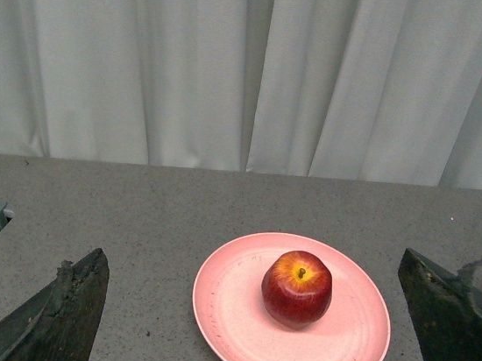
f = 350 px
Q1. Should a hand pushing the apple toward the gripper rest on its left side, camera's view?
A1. no

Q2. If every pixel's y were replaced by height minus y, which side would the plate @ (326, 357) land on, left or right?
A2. right

